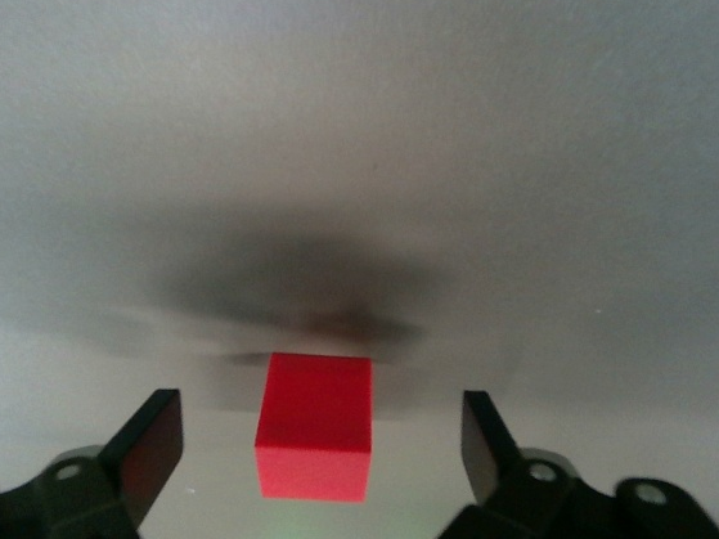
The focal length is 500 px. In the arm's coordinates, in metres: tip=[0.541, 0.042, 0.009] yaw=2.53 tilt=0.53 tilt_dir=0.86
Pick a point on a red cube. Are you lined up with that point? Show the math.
Red cube: at (314, 431)
Going straight down, the gripper lands at: (322, 424)
Offset right in the picture ≈ 0.001 m
Offset up in the picture ≈ 0.018 m
Picture right, in the arm's axes = (cos(yaw), sin(yaw)) = (cos(2.53), sin(2.53)) = (-0.819, 0.574)
Picture up, in the arm's axes = (-sin(yaw), cos(yaw)) = (-0.574, -0.819)
Move = offset right × picture right + offset up × picture up = 0.001 × (-0.819, 0.574) + 0.018 × (-0.574, -0.819) = (-0.011, -0.014) m
Goal = tip + move = (0.541, 0.042) + (-0.011, -0.014) = (0.530, 0.028) m
Length of the move = √((-0.011)² + (-0.014)²) = 0.018 m
Lined up (within 0.02 m)? 0.018 < 0.02, so yes
